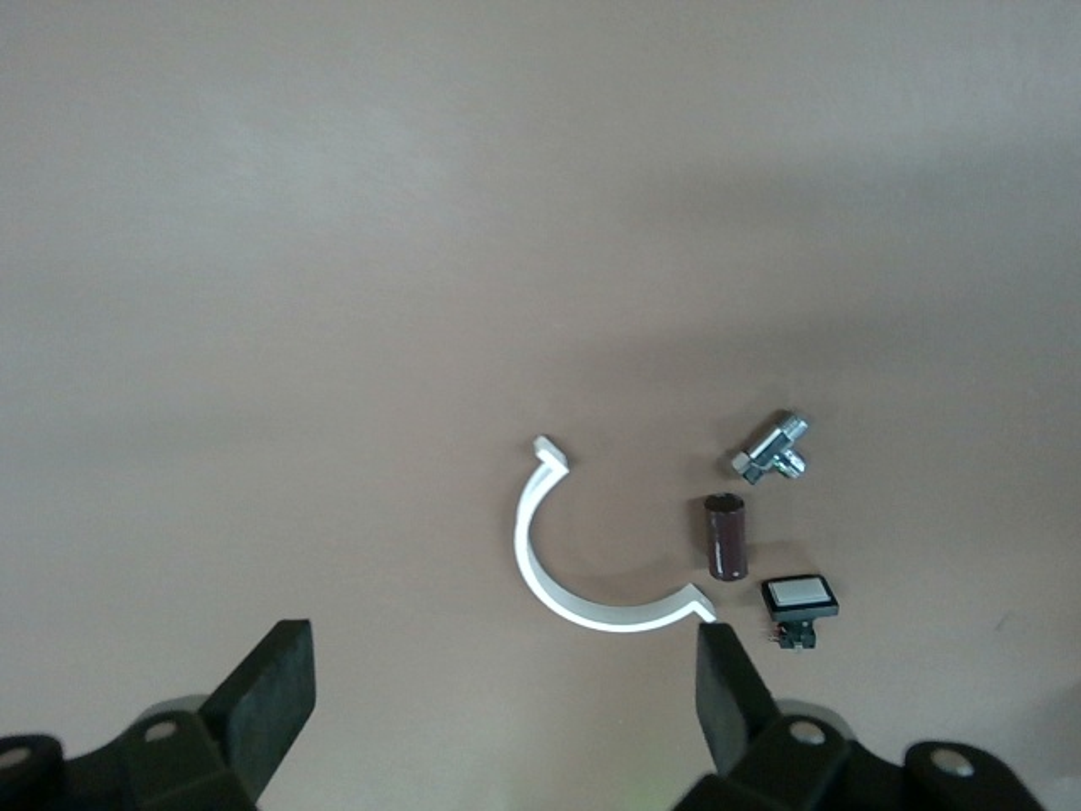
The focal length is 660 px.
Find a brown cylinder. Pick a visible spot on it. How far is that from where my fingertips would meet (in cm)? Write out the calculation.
Where the fingertips would meet: at (504, 660), depth ≈ 16.4 cm
Brown cylinder: at (722, 506), depth ≈ 48.2 cm
Forward = object depth − fingertip depth = 48.2 − 16.4 = 31.8 cm
Right of the fingertips ≈ 14.0 cm
Down from the fingertips ≈ 0.6 cm
Total distance = √(forward² + right² + down²) = √(31.8² + 14.0² + 0.6²) = 34.8 cm
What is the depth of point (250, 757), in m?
0.122
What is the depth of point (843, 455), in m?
0.486
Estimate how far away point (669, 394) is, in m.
0.473
